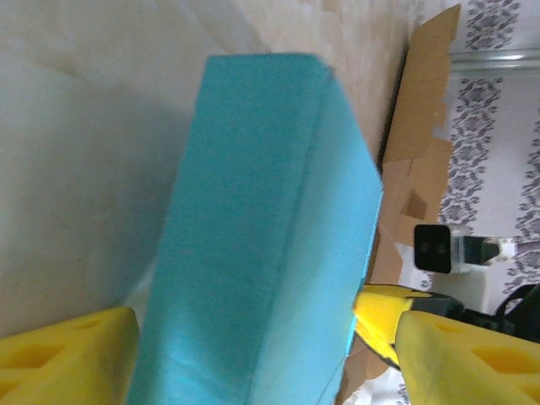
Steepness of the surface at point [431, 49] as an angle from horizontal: 58°
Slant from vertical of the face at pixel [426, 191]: 19°
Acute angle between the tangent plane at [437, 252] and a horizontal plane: 58°
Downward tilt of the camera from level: 30°
